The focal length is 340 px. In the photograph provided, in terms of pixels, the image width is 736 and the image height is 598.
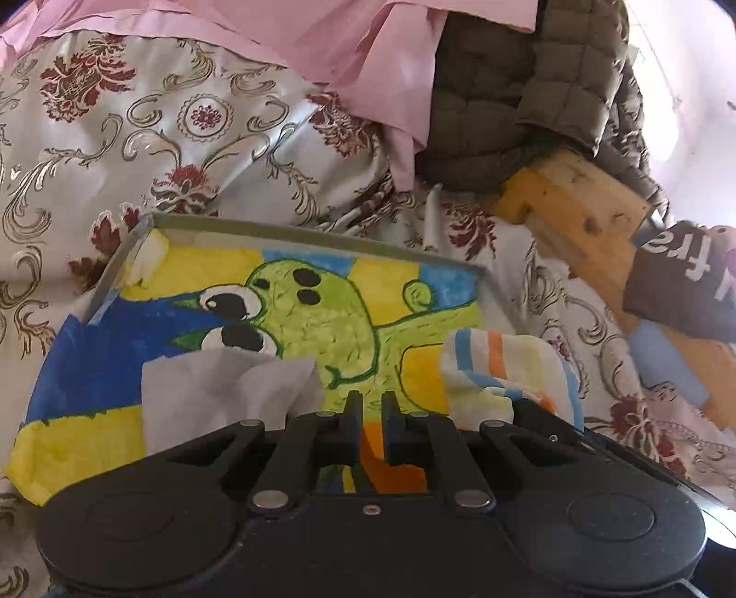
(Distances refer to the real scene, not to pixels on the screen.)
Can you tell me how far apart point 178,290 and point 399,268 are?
0.209 meters

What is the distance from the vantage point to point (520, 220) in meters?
0.510

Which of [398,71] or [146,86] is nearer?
[146,86]

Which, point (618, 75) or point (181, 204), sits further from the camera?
point (618, 75)

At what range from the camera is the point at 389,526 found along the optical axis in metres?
0.054

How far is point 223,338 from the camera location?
9.05 inches

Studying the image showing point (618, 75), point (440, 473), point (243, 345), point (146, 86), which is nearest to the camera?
point (440, 473)

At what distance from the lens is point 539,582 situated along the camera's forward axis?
0.036 m

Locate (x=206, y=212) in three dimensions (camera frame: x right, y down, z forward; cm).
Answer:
(-15.6, -10.0, 28.7)

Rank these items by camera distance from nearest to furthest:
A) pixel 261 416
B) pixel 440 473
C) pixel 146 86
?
pixel 440 473, pixel 261 416, pixel 146 86

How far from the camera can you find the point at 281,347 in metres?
0.244

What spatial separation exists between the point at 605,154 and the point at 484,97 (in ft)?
0.777

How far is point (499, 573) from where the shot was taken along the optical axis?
0.131ft

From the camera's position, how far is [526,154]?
1.587 ft

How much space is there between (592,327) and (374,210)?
30.3 cm

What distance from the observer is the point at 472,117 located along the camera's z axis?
469mm

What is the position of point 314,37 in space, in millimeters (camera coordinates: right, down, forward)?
(-122, -597, 543)

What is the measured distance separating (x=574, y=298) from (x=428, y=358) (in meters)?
0.198

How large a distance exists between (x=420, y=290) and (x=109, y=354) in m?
0.273

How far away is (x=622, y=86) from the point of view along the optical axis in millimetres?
448

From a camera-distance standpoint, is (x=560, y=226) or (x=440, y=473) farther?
(x=560, y=226)

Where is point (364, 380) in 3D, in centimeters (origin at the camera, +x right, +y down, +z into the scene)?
(-0.6, 4.5, 24.5)

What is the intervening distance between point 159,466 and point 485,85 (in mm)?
640
